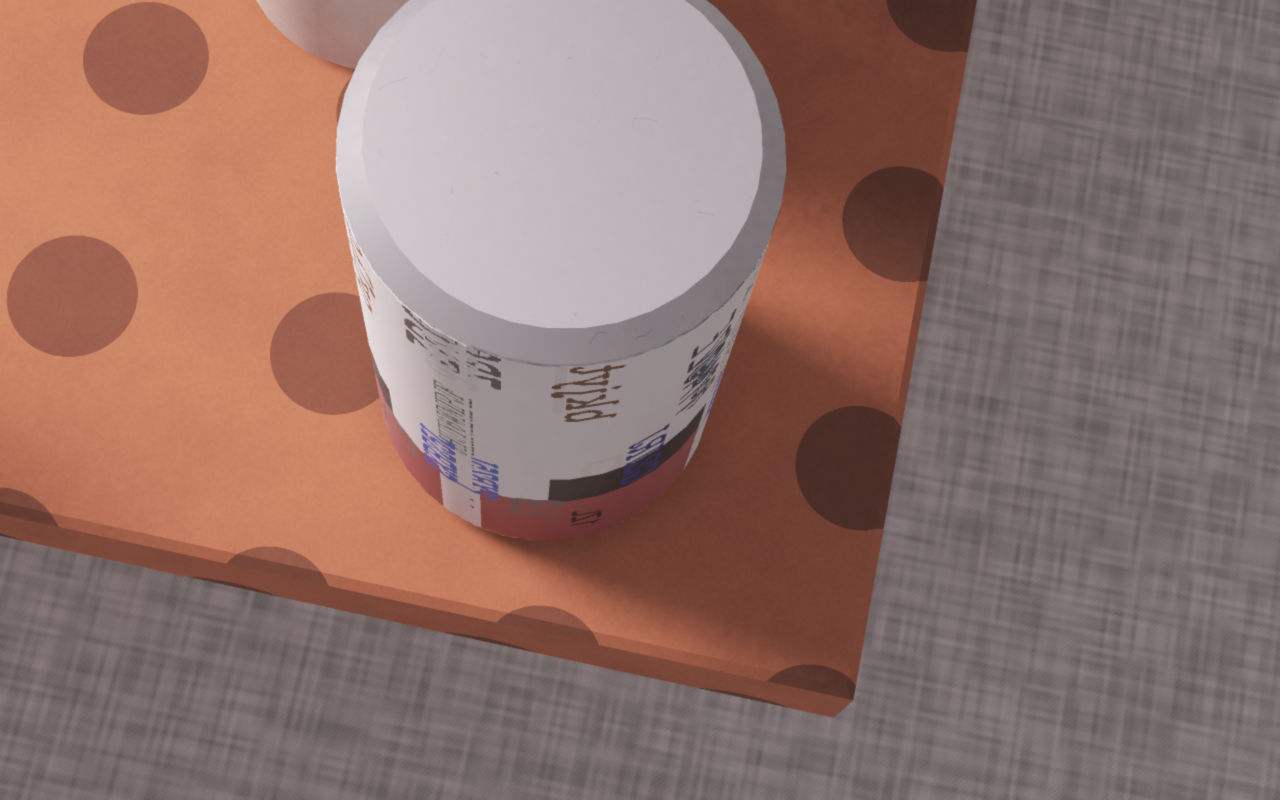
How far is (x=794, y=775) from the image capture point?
1.167 meters

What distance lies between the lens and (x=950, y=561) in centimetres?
120.9

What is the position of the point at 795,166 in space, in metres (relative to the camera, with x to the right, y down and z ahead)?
(0.033, -0.049, 0.429)

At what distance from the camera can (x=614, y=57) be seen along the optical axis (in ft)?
0.983

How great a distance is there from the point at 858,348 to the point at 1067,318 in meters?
0.868

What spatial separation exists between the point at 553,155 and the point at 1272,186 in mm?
1085

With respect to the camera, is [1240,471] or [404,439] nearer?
[404,439]

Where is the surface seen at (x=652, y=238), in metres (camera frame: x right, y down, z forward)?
(0.002, -0.023, 0.292)

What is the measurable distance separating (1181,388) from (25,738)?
0.711 metres

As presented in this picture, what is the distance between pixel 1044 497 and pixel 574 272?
97.1 centimetres

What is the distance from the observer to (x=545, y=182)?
293 millimetres

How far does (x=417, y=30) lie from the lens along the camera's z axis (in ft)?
0.980

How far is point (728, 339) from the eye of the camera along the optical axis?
325 mm

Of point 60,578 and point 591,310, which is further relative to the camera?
point 60,578

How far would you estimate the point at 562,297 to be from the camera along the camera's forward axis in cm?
28.8

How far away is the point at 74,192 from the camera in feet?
1.369

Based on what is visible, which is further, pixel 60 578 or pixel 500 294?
pixel 60 578

